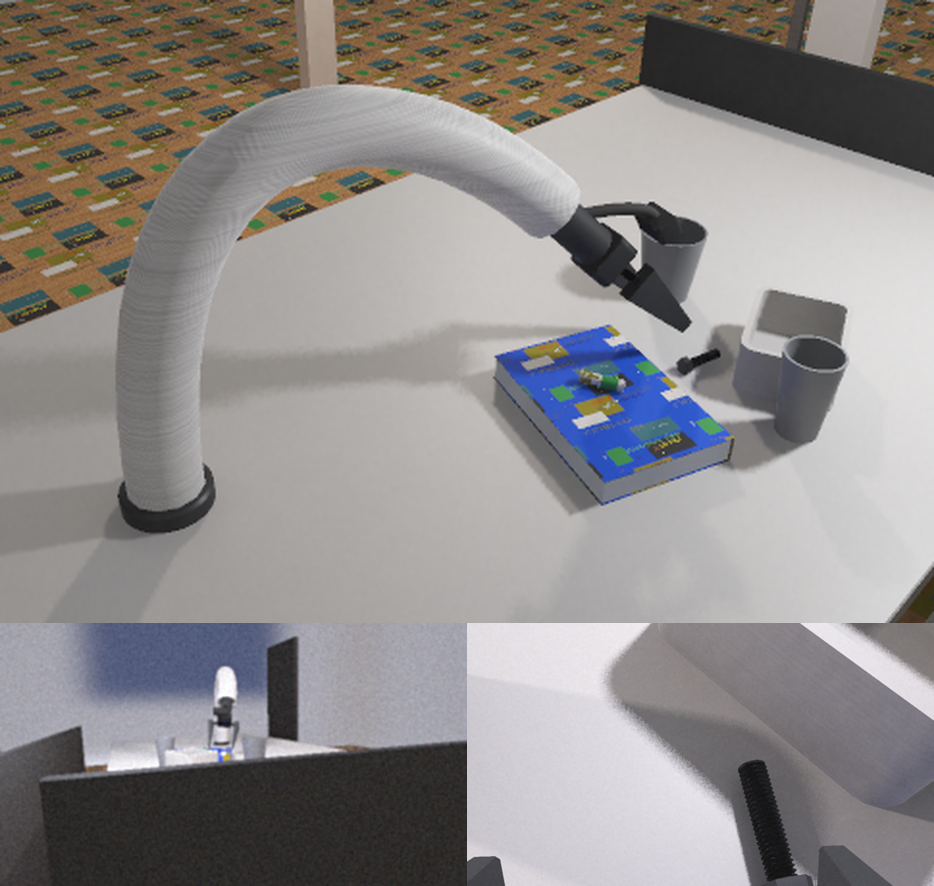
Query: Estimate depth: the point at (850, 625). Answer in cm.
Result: 23.0
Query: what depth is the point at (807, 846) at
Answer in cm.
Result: 17.5
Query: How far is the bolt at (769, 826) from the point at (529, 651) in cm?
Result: 13.8
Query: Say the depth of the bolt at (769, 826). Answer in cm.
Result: 16.3
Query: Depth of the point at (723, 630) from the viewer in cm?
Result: 17.9
